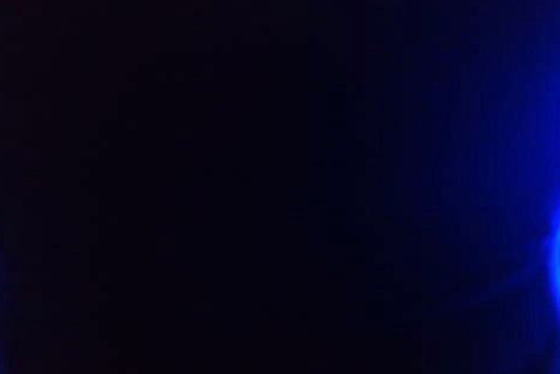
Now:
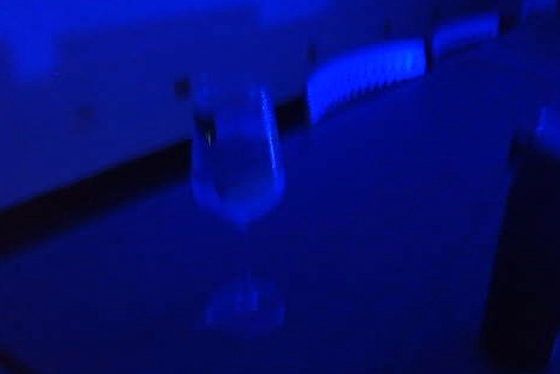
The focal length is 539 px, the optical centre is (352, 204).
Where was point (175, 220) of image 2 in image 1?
out of view
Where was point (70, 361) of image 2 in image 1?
out of view
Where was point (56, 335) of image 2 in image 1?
out of view
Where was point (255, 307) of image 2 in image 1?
out of view
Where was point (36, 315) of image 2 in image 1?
out of view
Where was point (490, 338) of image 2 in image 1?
out of view
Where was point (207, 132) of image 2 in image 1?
out of view
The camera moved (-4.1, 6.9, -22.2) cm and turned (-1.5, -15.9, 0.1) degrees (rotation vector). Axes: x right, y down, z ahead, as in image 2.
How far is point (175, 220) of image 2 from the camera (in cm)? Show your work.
In image 1: out of view, so can't triangulate
Depth by eye ≈ 68.0 cm
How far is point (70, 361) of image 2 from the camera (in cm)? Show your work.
In image 1: out of view, so can't triangulate
Depth by eye ≈ 46.3 cm
